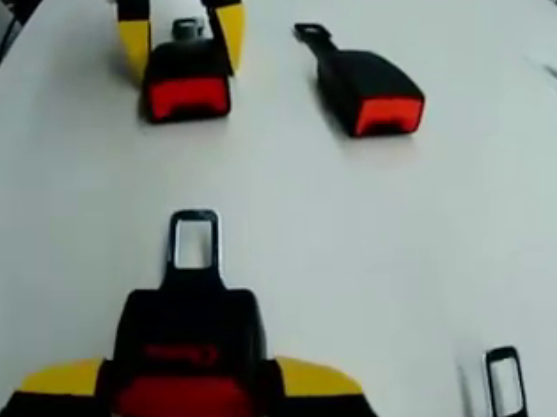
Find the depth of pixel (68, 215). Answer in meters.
Its depth is about 0.162 m.
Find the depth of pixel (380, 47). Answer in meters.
Its depth is about 0.306 m.
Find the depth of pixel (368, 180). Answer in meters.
Its depth is about 0.198 m.
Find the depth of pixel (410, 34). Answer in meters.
Its depth is about 0.337 m.
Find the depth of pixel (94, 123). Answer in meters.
Its depth is about 0.208 m.
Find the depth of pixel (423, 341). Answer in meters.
Its depth is about 0.143 m.
